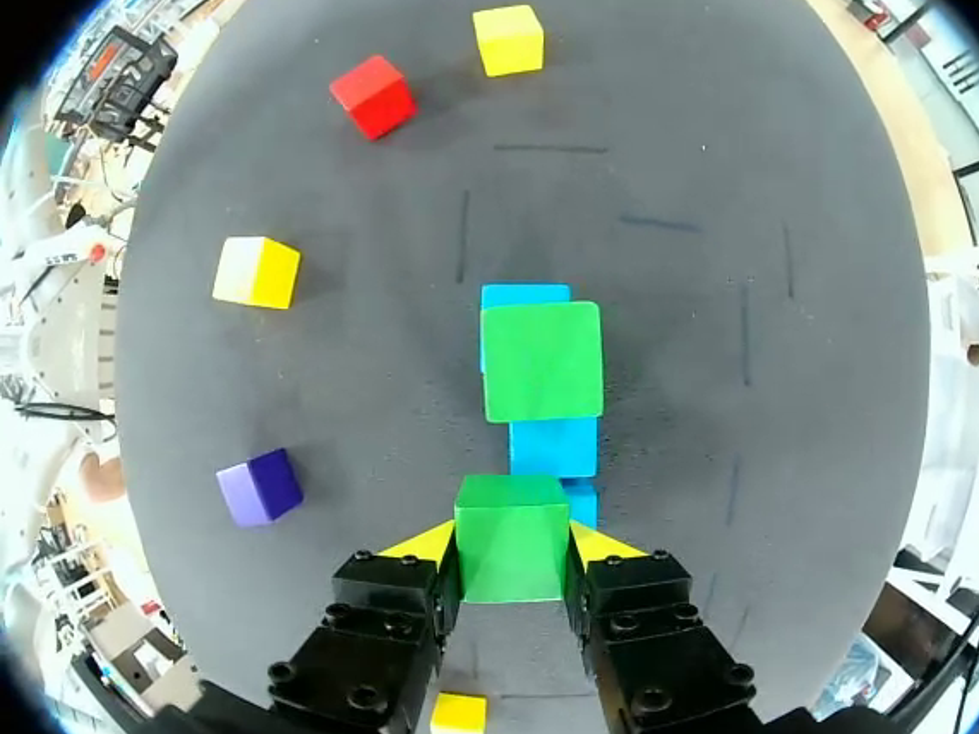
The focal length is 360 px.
What's the camera depth reading for the blue cube at (546, 448)? A rough figure will do. Use a full sentence.
=> The blue cube at (546, 448) sits 12 cm from the camera.
Estimate the green cube at (542, 347)'s real width, not how big it looks in the image. A rough figure will do. Use a full sentence.
=> Width-wise, the green cube at (542, 347) comes in at 3 cm.
Depth reading at the green cube at (542, 347)? A rough figure will do. Use a full sentence.
=> The distance from the camera to the green cube at (542, 347) comes out to 9 cm.
